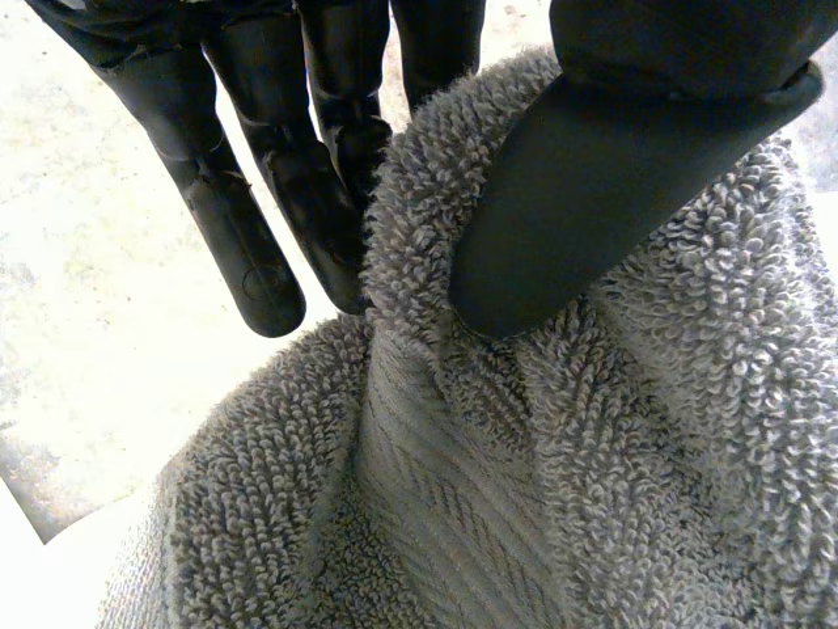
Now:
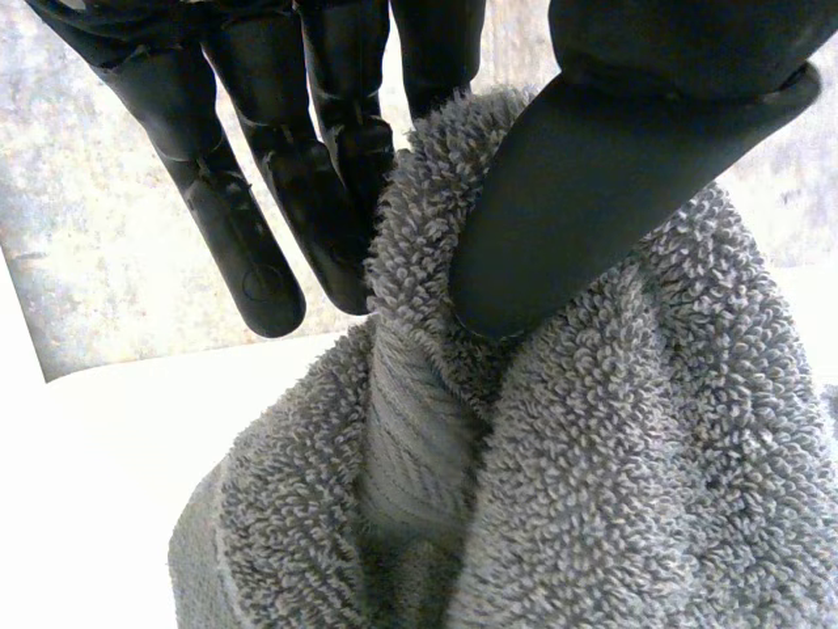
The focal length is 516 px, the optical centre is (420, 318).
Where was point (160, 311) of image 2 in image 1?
[140, 442]
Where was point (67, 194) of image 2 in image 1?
[24, 359]
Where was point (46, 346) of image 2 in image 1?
[36, 508]
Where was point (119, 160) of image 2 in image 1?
[67, 314]
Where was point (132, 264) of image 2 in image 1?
[103, 406]
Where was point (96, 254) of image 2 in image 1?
[65, 407]
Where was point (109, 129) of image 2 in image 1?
[50, 289]
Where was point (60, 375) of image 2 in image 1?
[56, 532]
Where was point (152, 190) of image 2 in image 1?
[105, 333]
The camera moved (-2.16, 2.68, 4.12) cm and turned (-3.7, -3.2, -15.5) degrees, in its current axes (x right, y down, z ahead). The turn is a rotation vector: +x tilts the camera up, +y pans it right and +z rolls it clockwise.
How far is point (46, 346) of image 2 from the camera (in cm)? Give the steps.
In image 1: (36, 508)
Lens distortion: small
With the camera's turn undone = (36, 508) rotated by (3.7, 3.2, 15.5) degrees = (54, 366)
Disparity in y = 366 - 346 = 20 px
Pixels from centre = 366 - 318 = 48 px
Depth = (focal length · move down - pixels from centre · move ahead) / disparity = (516 · 2.68 - 48 · 4.12) / 20 = (1382.88 - 197.76) / 20 = 1185.12 / 20 = 59.3 cm
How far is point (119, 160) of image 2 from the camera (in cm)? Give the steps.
In image 1: (67, 314)
Lens distortion: small
With the camera's turn undone = (67, 314) rotated by (3.7, 3.2, 15.5) degrees = (123, 194)
Disparity in y = 194 - 160 = 34 px
Pixels from centre = 194 - 318 = -124 px
Depth = (focal length · move down - pixels from centre · move ahead) / disparity = (516 · 2.68 - (-124) · 4.12) / 34 = (1382.88 - (-510.88)) / 34 = 1893.76 / 34 = 55.7 cm
